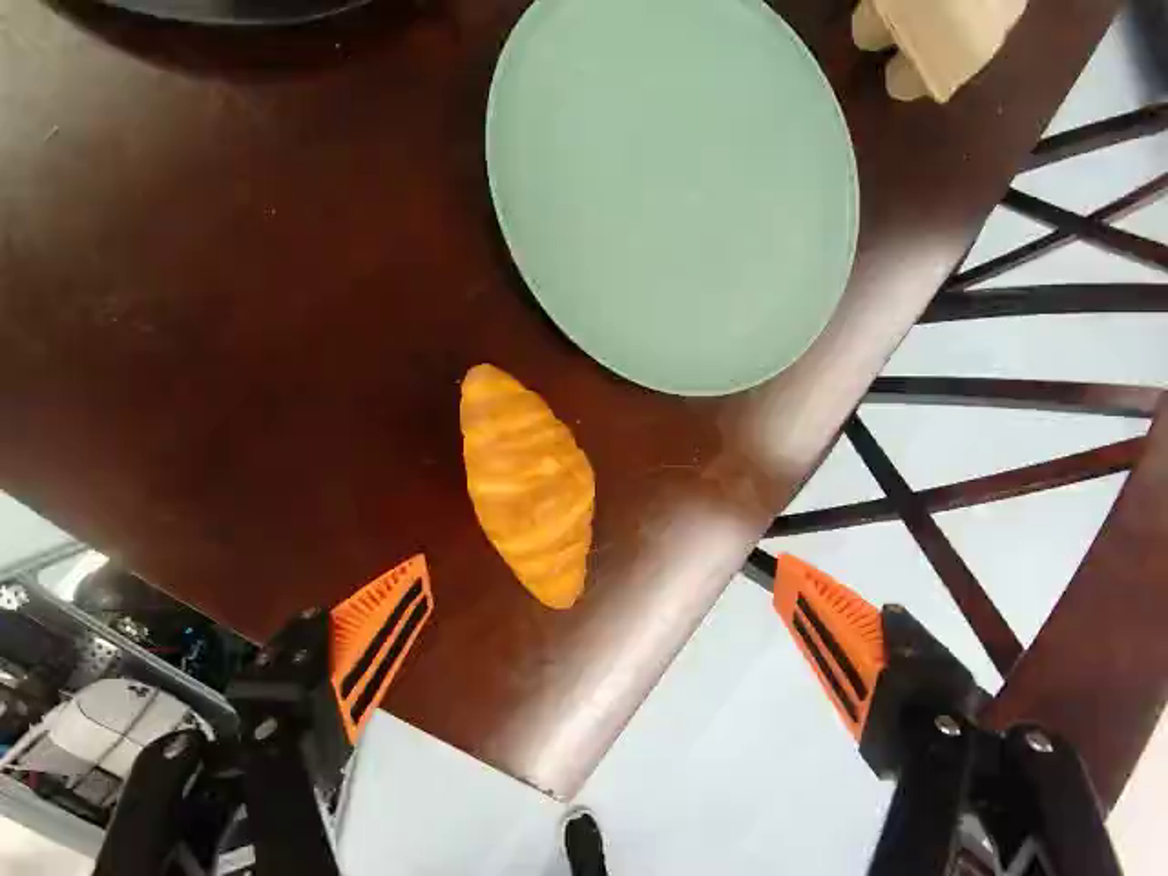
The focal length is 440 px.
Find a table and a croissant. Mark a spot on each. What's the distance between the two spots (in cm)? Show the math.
Table: pixel (239, 349), depth ≈ 21.0 cm
Croissant: pixel (531, 490), depth ≈ 22.0 cm
Gap in the image plane ≈ 15.7 cm
Depth gap = 22.0 − 21.0 = 1.0 cm
Total distance = √(gap in the image plane² + depth gap²) = √(15.7² + 1.0²) = 15.7 cm
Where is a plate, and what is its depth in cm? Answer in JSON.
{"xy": [676, 203], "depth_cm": 27.3}
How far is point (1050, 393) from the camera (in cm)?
46.2
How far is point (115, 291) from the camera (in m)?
0.192
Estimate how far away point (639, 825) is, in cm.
122.1
